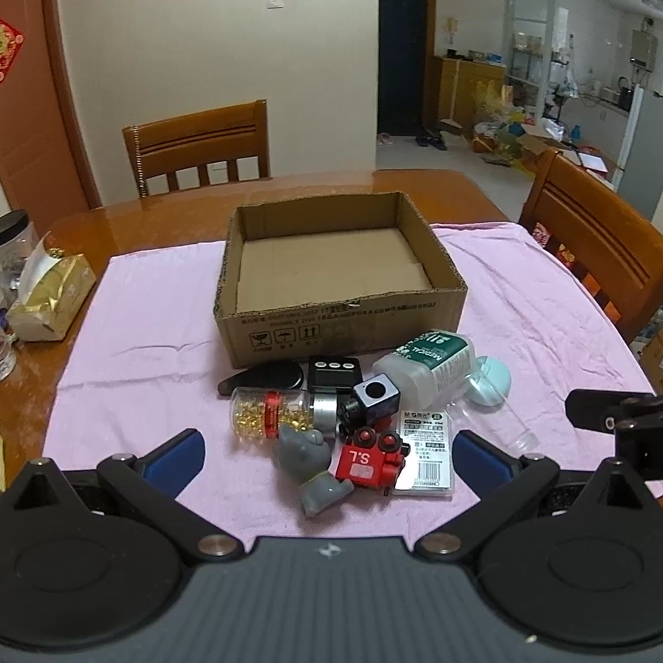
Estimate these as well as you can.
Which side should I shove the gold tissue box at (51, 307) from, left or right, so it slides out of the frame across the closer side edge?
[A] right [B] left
[A] right
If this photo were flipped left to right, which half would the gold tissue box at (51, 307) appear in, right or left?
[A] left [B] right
[B] right
